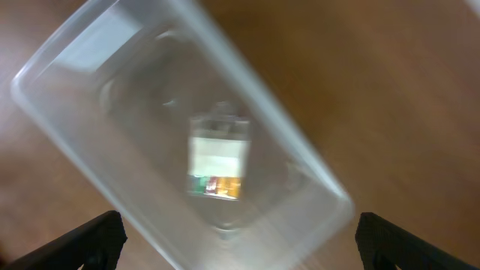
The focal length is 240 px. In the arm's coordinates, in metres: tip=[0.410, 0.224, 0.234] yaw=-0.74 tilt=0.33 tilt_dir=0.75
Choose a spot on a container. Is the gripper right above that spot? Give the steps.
Container: pixel (139, 67)
Going straight down, the gripper lands at: (233, 146)
Error right in the image ≈ -0.128 m
Error up in the image ≈ 0.103 m
Image right, in the arm's axes = (cos(yaw), sin(yaw)) = (cos(-0.74), sin(-0.74)) = (0.738, -0.674)
Image up, in the arm's axes = (-sin(yaw), cos(yaw)) = (0.674, 0.738)
Move = error right × image right + error up × image up = -0.128 × (0.738, -0.674) + 0.103 × (0.674, 0.738) = (-0.025, 0.162) m
Target = tip + move = (0.410, 0.224) + (-0.025, 0.162) = (0.385, 0.386) m
Distance to move = √((-0.025)² + 0.162²) = 0.164 m
Lined up (within 0.02 m)? 0.164 ≥ 0.02, so no
